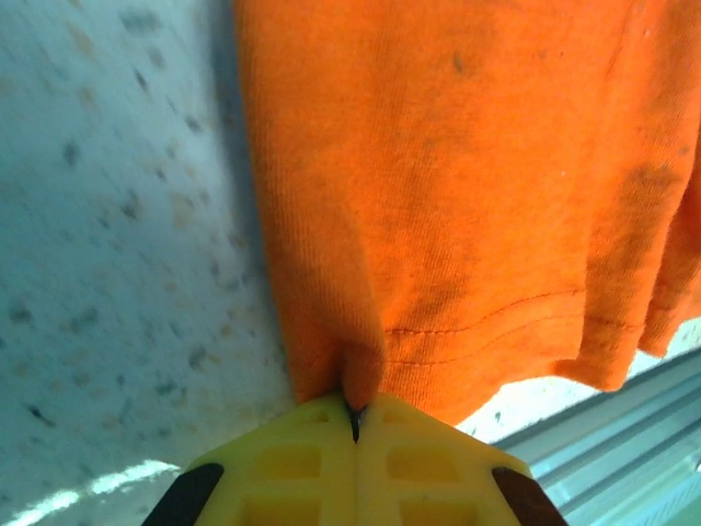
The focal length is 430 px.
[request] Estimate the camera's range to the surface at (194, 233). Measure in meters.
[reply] 0.068 m
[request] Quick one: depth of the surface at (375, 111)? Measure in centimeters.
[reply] 7.6 cm
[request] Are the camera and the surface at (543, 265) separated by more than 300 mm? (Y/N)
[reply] N
